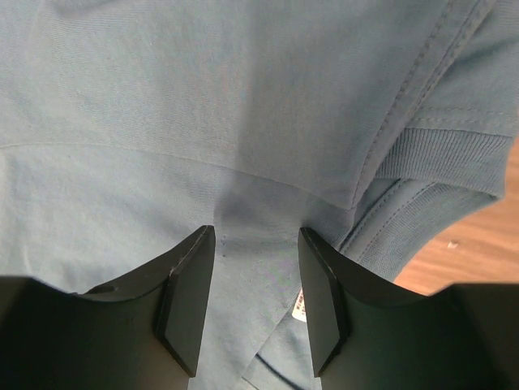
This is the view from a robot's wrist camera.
Suppose I flip the picture like a mirror. Where does the white label seen at column 298, row 305 land relative to the ribbed collar seen at column 454, row 158: right or left?
=> Right
To tow the ribbed collar seen at column 454, row 158 over to the white label seen at column 298, row 305, which way should the robot drag it, right or left?
=> Left
Suppose the photo is turned upside down. Does the white label seen at column 298, row 305 end up nearer the top than the ribbed collar seen at column 454, row 158?
=> Yes
